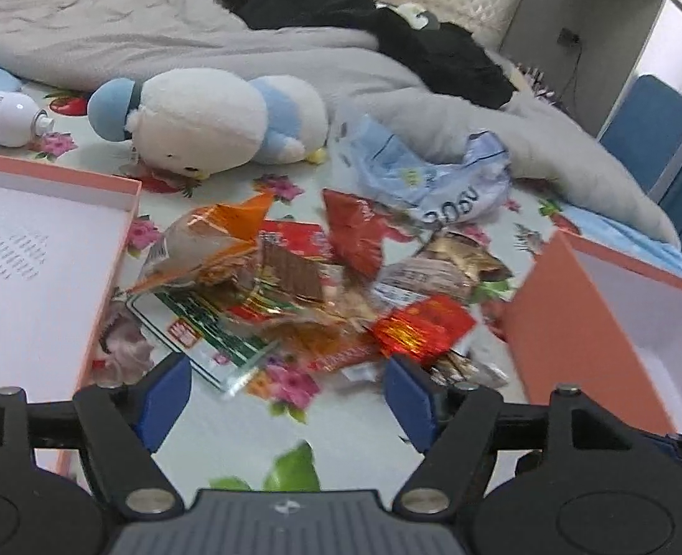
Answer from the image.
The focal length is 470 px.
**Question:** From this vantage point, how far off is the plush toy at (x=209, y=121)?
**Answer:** 15.2 inches.

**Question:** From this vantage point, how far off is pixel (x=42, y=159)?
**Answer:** 15.5 inches.

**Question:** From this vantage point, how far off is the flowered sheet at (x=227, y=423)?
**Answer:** 10.8 inches.

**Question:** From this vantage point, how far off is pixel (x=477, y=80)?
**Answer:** 31.1 inches.

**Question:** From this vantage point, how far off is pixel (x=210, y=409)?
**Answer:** 10.9 inches.

